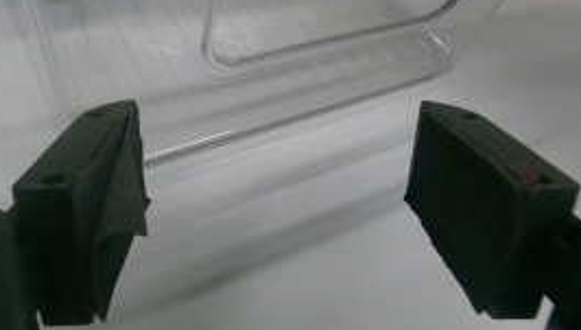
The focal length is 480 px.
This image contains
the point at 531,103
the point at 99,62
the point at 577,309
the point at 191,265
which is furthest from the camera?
the point at 531,103

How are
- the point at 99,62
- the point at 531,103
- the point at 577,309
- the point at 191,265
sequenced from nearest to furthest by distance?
the point at 577,309, the point at 191,265, the point at 99,62, the point at 531,103

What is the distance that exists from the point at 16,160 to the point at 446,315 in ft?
0.44

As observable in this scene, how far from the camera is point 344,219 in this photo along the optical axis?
0.500ft

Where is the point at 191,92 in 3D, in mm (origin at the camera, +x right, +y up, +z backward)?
(-35, 25, -164)

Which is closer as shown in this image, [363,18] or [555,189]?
[555,189]

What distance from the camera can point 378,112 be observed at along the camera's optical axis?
18.1 centimetres

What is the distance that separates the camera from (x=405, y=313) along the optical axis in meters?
0.14

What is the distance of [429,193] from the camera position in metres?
0.11

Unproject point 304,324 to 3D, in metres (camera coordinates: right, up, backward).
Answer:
(0.004, -0.044, -0.131)

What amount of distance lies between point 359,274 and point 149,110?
8.5cm

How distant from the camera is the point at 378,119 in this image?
180 mm

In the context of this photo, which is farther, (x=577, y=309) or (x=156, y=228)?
(x=156, y=228)

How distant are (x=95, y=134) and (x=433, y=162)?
6.9 centimetres

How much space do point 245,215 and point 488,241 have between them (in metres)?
0.08

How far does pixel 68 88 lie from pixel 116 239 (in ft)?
0.27

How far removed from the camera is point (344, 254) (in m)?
0.15

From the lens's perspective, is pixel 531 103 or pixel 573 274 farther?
pixel 531 103

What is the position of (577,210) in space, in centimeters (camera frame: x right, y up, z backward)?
(10.4, -1.7, -17.9)

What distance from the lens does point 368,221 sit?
0.506 feet

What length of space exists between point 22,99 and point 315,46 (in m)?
0.11

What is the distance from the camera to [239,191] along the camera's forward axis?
14.8 centimetres

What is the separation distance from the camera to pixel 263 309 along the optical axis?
131 millimetres
